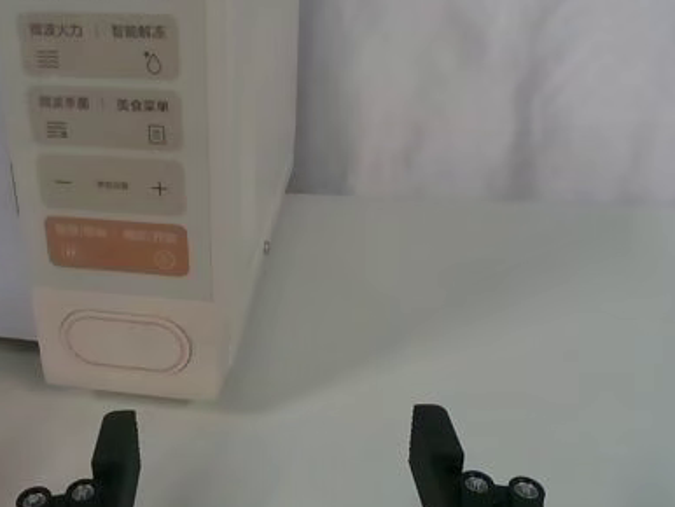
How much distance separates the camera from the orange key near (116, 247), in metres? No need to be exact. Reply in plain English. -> The estimated depth of the orange key near (116, 247) from the camera is 0.28 m.
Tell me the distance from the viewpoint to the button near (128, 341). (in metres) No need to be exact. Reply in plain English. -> The distance between the lens and the button near (128, 341) is 0.29 m.
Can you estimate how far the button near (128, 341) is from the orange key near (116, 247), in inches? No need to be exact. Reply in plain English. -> Going straight from the orange key near (116, 247) to the button near (128, 341) covers 2 in.
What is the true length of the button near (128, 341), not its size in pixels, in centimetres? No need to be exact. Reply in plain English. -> The true length of the button near (128, 341), not its pixel size, is 6 cm.
